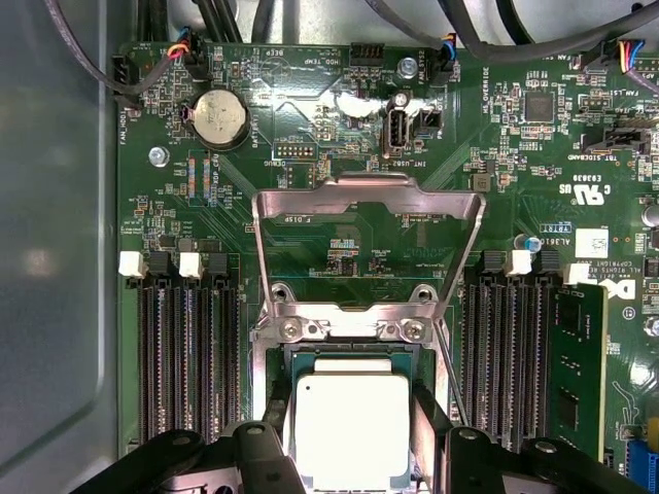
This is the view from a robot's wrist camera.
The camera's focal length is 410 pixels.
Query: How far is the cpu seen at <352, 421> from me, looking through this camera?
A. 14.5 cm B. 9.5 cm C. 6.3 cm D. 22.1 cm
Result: A. 14.5 cm
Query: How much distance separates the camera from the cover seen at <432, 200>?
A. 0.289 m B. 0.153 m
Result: B. 0.153 m
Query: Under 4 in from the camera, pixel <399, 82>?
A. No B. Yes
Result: A. No
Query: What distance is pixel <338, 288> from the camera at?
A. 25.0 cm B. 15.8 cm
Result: B. 15.8 cm
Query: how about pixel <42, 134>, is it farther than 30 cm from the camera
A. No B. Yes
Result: A. No
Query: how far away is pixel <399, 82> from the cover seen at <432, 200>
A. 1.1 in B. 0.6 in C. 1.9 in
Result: C. 1.9 in
